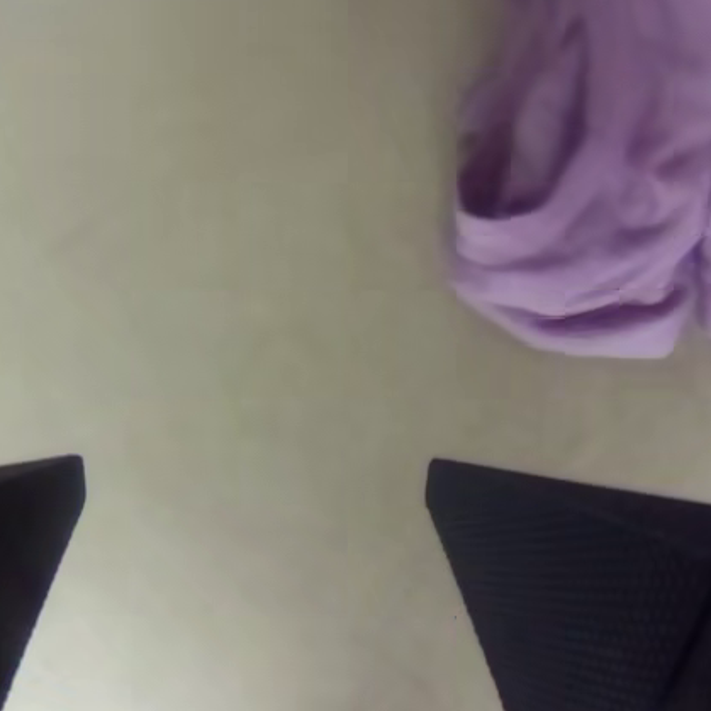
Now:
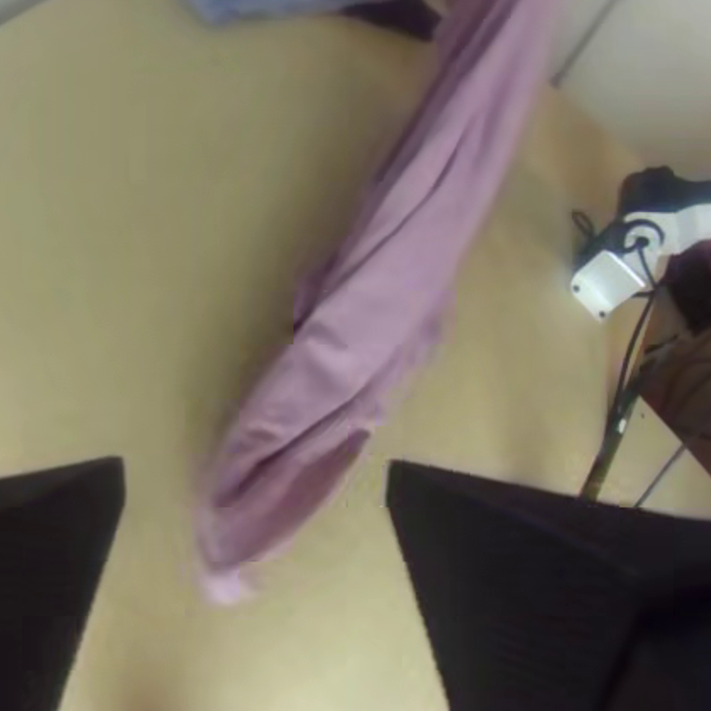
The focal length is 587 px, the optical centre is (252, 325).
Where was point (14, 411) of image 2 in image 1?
[221, 300]
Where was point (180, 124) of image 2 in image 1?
out of view
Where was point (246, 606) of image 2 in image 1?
hidden
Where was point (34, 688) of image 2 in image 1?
on the gripper
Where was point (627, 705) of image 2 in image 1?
on the gripper
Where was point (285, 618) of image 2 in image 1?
hidden
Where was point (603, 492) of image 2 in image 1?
out of view
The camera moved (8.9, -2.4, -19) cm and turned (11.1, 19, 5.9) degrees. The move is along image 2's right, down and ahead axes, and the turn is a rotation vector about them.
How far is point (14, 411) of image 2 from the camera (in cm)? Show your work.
Same point in image 1: (221, 300)
Lens distortion: too large to triangulate
Depth ≈ 39.4 cm
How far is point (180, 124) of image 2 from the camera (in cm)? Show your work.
Same point in image 1: out of view, so can't triangulate
Depth ≈ 53.0 cm
